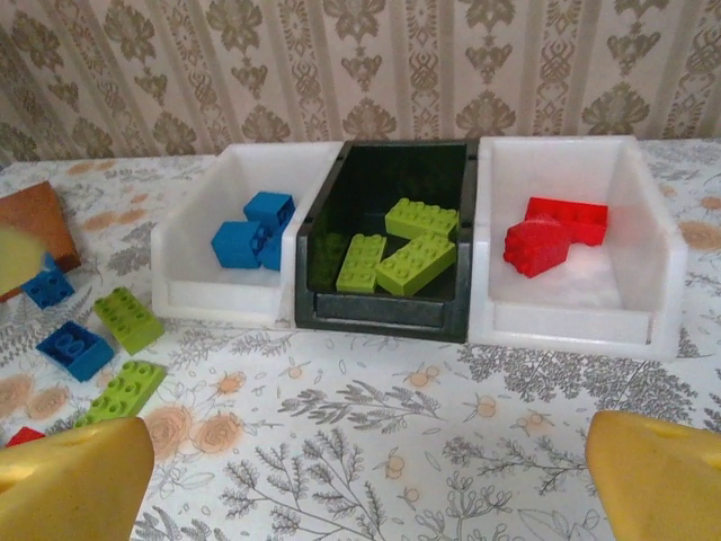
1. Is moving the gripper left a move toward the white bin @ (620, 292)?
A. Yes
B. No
B. No
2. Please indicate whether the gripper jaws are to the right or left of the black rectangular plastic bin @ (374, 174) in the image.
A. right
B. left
B. left
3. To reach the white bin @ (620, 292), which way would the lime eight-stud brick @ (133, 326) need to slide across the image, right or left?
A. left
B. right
B. right
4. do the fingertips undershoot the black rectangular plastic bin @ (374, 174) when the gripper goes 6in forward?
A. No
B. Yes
B. Yes
